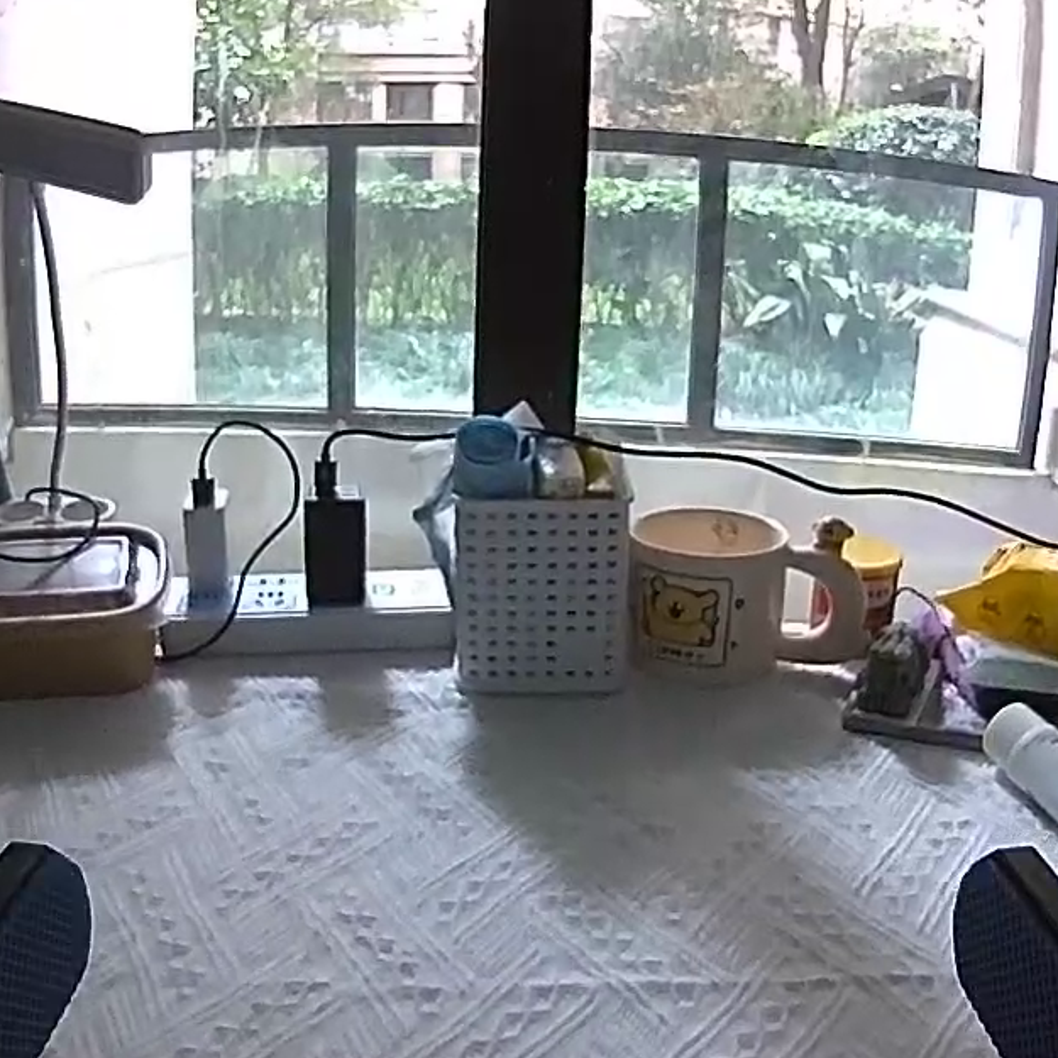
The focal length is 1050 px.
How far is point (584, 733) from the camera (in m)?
0.535
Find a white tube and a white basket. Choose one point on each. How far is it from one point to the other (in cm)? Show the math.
White tube: pixel (1035, 755), depth ≈ 45.1 cm
White basket: pixel (535, 595), depth ≈ 55.9 cm
Offset across the image ≈ 25.0 cm
Depth offset = 55.9 − 45.1 = 10.8 cm
Distance = √(offset across the image² + depth offset²) = √(25.0² + 10.8²) = 27.2 cm
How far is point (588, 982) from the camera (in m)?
0.359
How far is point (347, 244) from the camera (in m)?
2.052
